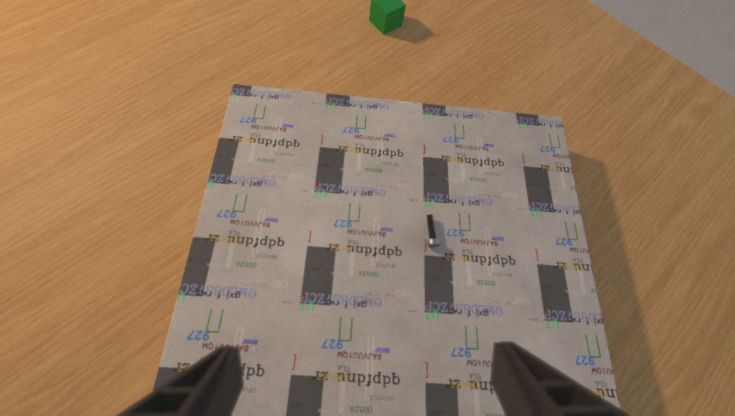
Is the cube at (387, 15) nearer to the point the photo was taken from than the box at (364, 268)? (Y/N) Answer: N
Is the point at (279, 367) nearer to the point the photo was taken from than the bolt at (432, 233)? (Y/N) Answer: Y
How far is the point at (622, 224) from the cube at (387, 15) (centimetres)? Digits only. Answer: 23.9
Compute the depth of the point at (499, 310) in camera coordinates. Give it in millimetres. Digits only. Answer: 208
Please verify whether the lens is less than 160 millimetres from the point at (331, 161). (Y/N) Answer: N
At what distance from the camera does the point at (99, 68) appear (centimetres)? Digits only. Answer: 29.0
